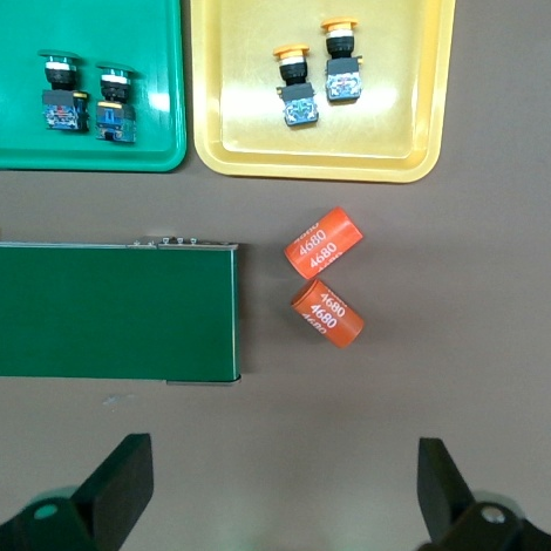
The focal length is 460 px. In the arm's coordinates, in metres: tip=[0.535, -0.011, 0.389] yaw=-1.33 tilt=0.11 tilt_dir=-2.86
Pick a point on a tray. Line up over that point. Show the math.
Tray: at (382, 137)
Spot straight below the gripper: (305, 266)
Gap right in the image ≈ 0.089 m
Gap up in the image ≈ 0.140 m
Image right, in the arm's axes = (cos(yaw), sin(yaw)) = (cos(-1.33), sin(-1.33)) = (0.238, -0.971)
Image up, in the arm's axes = (-sin(yaw), cos(yaw)) = (0.971, 0.238)
Move = gap right × image right + gap up × image up = 0.089 × (0.238, -0.971) + 0.140 × (0.971, 0.238) = (0.157, -0.053) m
Target = tip + move = (0.535, -0.011) + (0.157, -0.053) = (0.692, -0.064) m
Length of the move = √(0.157² + (-0.053)²) = 0.166 m
Already lined up (within 0.02 m)? 0.166 ≥ 0.02, so no
